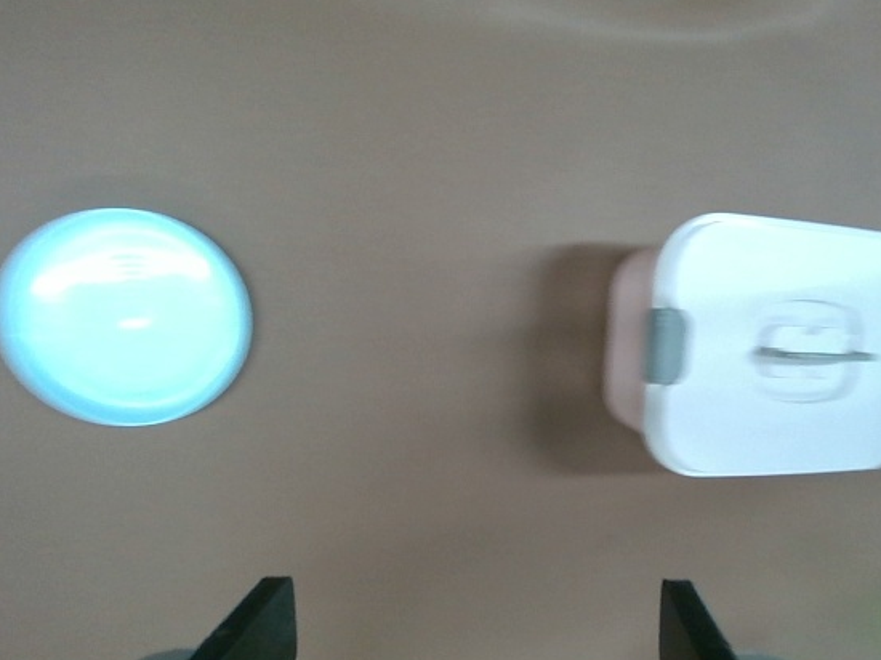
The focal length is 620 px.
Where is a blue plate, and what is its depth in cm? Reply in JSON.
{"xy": [124, 316], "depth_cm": 53.8}
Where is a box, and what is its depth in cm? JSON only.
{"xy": [790, 342], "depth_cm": 57.9}
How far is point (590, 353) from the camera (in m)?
0.68
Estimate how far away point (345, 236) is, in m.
0.59
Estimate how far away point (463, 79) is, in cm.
60.5
